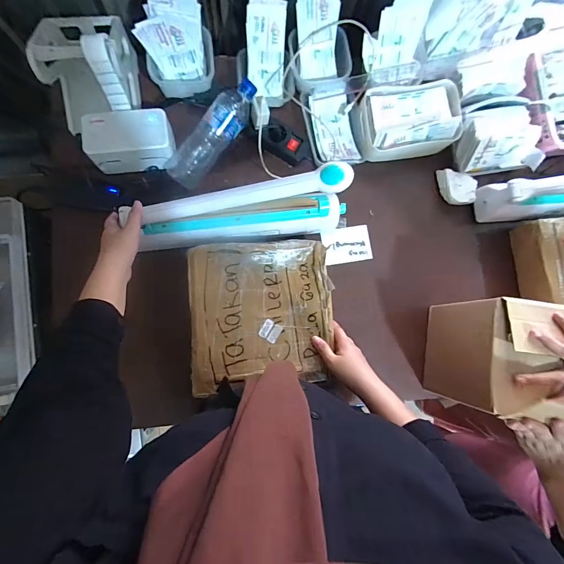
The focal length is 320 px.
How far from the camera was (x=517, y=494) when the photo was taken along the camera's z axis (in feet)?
2.312

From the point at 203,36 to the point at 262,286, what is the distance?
0.494m

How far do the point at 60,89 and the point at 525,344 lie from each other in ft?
2.989

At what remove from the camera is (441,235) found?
0.735 metres

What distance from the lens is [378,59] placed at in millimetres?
663

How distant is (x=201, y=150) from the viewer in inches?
24.31

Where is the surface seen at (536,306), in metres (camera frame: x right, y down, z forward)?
(0.389, 0.037, 0.494)

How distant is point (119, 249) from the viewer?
488 millimetres

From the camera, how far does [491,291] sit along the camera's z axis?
2.432 feet

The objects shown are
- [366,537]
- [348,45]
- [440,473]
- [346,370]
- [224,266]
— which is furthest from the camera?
[348,45]

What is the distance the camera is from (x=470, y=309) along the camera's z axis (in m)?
0.635

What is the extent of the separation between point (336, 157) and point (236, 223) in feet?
0.818

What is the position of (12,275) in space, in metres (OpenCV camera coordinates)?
(-0.473, -0.012, 0.569)

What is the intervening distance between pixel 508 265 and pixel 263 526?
2.580 feet

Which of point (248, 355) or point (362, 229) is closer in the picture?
point (248, 355)

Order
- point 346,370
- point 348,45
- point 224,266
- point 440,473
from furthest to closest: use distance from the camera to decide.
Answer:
1. point 348,45
2. point 224,266
3. point 346,370
4. point 440,473

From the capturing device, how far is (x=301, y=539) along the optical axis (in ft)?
0.585

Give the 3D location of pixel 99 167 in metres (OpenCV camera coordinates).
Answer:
(-0.347, -0.218, 0.614)

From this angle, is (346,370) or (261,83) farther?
(261,83)

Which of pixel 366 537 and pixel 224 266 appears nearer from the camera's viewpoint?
pixel 366 537

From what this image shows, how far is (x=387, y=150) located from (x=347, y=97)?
0.467ft

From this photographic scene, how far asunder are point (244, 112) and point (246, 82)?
0.171 feet

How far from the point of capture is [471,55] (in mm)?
715
